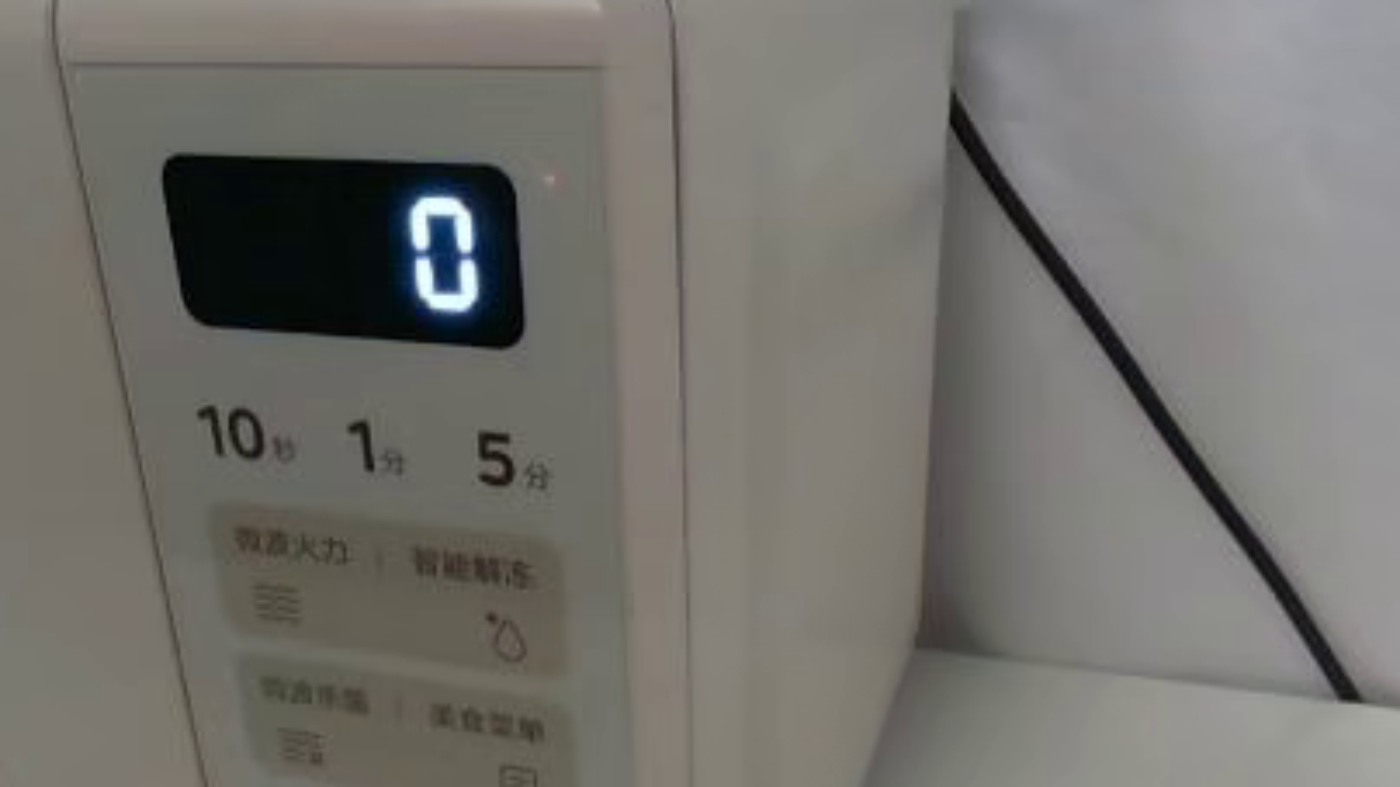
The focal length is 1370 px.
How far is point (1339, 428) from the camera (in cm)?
44.1
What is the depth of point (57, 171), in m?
0.190
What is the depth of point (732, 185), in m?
0.204
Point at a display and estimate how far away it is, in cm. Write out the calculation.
Location: (372, 251)
Edges: (340, 333), (346, 160)
Apparent span = sqrt((346 - 340)**2 + (333 - 160)**2) = 173 px
Actual span ~ 2.3 cm
Distance from the camera = focal length * actual span / apparent span = 1370 * 2.3 / 173 = 18.2 cm
